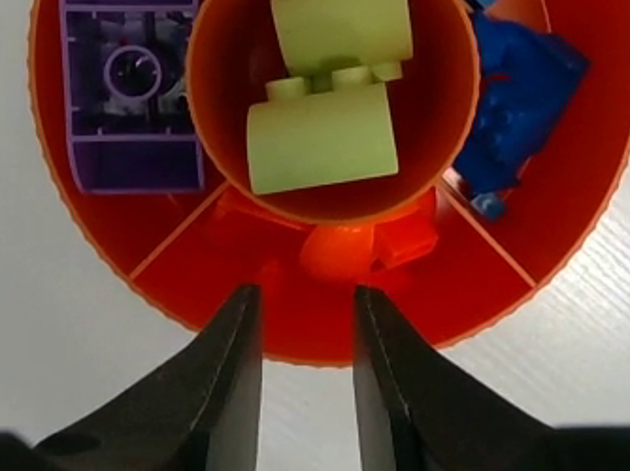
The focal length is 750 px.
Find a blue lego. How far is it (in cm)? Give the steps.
Position in the image: (530, 70)
Edges: (460, 174), (537, 33)
Size in the image = sqrt((537 - 460)**2 + (174 - 33)**2) = 161 px
Physical size ~ 4.7 cm
Depth = focal length * physical size / size in the image = 750 * 4.7 / 161 = 21.9 cm
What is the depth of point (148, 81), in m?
0.17
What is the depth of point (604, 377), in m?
0.29
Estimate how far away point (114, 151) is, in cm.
18.1
